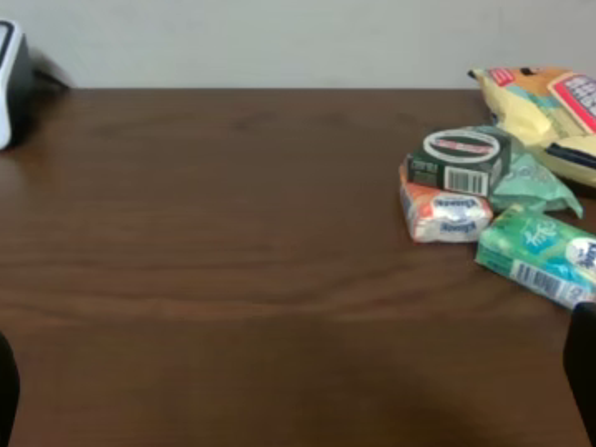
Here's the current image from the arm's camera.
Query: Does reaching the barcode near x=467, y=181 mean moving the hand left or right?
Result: right
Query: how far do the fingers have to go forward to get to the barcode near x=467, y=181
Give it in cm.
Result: 27.8 cm
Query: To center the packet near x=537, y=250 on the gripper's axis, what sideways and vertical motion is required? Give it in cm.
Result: 16.3 cm right, then 11.4 cm down
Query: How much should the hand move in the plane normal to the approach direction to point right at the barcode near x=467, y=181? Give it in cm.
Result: 13.6 cm right, then 9.7 cm down
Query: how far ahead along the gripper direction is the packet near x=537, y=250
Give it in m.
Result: 0.215 m
